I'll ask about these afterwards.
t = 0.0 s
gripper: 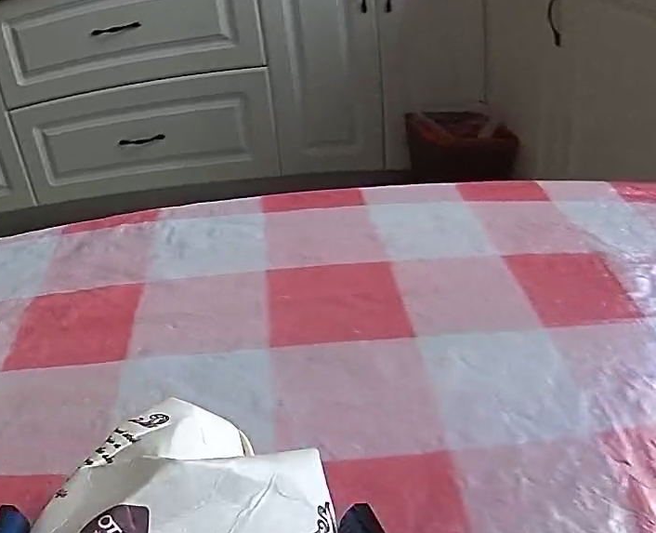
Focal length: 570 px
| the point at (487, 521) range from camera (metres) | 0.15 |
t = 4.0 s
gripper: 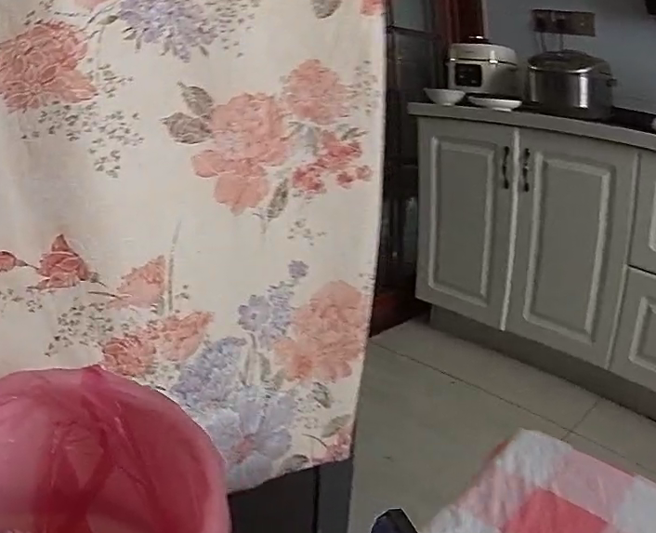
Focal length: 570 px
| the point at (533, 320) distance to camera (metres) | 1.75 |
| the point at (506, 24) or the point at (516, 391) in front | point at (516, 391) |
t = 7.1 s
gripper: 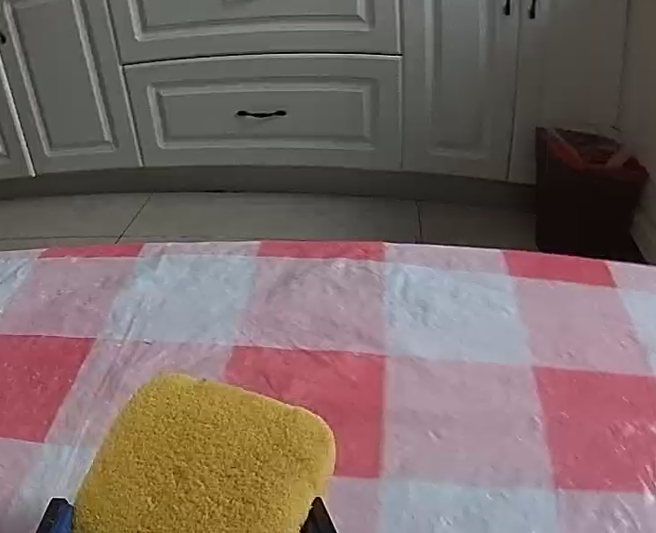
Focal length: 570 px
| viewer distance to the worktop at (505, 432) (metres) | 0.18 |
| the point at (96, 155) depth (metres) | 1.60 |
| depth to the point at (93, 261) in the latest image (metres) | 0.26 |
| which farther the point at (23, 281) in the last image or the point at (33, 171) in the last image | point at (33, 171) in the last image |
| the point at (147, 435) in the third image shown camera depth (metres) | 0.11 |
